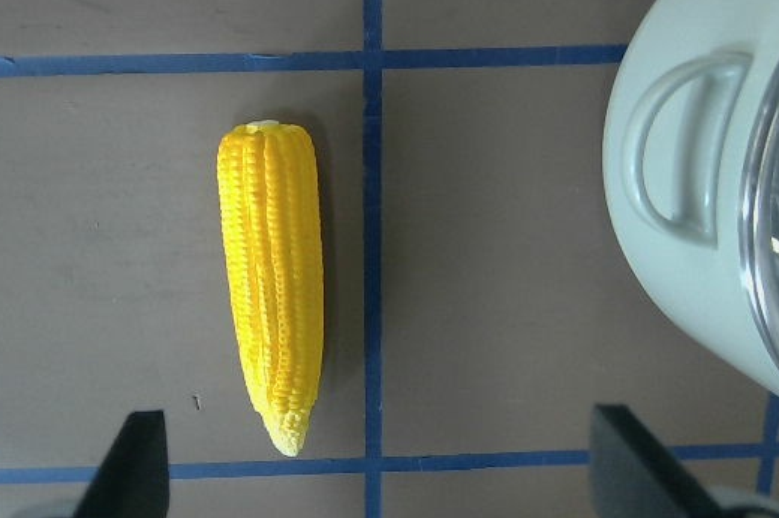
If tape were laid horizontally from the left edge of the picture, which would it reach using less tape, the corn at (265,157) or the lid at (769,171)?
the corn
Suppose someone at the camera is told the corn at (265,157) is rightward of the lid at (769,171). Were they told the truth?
no
